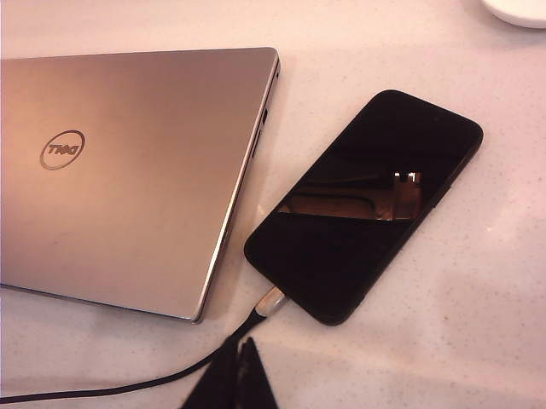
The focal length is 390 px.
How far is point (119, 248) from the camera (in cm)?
25.9
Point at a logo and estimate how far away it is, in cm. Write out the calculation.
Location: (63, 148)
Edge pixels: (41, 164), (83, 136)
Apparent size = sqrt((83 - 41)^2 + (164 - 136)^2) = 50 px
Physical size: about 4.0 cm
Distance = focal length * physical size / apparent size = 390 * 4.0 / 50 = 31.2 cm
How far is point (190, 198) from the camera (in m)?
0.265
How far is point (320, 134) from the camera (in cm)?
29.3
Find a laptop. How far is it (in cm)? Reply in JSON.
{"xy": [128, 148], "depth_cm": 30.3}
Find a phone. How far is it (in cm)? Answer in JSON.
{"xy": [327, 242], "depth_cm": 23.8}
